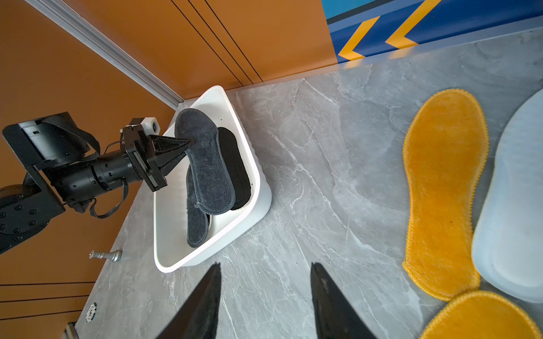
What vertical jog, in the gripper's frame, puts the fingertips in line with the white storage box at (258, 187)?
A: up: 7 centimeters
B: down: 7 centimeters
B

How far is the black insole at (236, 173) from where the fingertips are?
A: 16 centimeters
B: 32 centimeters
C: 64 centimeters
B

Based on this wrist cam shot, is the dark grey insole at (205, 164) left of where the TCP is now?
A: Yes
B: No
A

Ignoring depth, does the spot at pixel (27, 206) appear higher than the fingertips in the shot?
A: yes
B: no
A

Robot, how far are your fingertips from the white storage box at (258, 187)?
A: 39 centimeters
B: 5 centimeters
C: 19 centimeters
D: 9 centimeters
C

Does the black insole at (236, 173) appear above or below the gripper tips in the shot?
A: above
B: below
A

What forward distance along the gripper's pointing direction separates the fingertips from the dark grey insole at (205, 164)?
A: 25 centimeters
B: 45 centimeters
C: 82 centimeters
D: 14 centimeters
A

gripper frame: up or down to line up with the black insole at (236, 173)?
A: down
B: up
A

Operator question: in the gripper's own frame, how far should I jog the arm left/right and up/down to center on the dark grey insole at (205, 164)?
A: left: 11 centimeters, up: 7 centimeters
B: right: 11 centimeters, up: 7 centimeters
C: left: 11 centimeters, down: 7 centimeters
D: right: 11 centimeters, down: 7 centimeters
C

